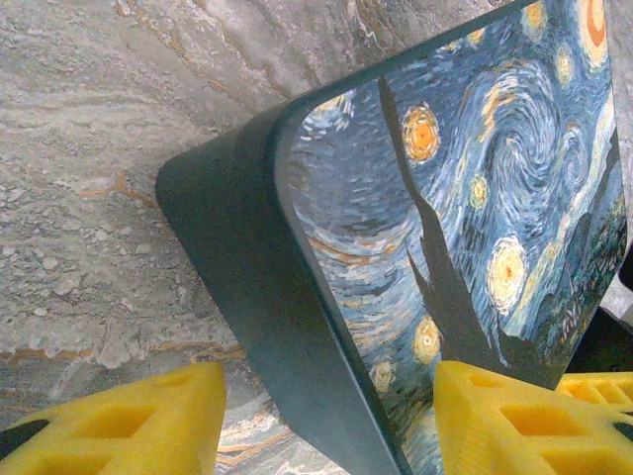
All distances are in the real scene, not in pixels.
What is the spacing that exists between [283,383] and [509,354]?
0.230ft

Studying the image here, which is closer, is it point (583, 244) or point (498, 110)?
point (498, 110)

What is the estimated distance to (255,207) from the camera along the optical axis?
0.234ft

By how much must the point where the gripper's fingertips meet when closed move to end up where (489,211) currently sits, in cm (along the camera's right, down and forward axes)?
(4.4, -4.2, 1.1)

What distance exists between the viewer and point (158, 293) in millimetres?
125

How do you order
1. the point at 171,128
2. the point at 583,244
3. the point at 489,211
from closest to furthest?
the point at 489,211 → the point at 171,128 → the point at 583,244

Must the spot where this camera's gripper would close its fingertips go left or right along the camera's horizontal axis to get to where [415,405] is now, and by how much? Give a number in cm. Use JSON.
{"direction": "right", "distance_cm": 2.1}

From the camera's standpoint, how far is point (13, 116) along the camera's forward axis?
0.327 ft

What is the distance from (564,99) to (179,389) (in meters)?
0.145

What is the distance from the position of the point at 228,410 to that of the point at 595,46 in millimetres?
194

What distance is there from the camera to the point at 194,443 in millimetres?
75

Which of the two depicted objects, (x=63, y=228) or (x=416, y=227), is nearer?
(x=416, y=227)

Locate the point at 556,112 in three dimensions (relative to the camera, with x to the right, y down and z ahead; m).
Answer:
(0.078, -0.042, 0.127)

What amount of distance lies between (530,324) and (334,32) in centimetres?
13.7

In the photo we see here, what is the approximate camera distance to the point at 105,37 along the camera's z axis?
4.40 inches

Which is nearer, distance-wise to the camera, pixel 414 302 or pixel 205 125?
pixel 414 302

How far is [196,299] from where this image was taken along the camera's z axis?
132 millimetres

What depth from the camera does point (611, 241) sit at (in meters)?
0.171

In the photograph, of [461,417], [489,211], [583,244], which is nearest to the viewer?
[461,417]

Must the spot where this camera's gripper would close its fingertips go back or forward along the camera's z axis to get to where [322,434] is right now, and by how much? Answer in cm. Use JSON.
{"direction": "forward", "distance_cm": 3.1}

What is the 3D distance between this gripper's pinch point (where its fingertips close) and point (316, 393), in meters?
0.010

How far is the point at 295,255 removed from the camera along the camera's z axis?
0.226ft

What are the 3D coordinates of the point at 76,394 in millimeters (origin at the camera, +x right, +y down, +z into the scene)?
(-71, 45, 111)

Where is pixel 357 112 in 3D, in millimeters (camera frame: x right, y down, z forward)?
(7, -24, 74)

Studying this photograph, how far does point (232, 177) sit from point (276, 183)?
1.3 centimetres

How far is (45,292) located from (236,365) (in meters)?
0.067

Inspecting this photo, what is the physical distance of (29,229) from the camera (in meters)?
0.103
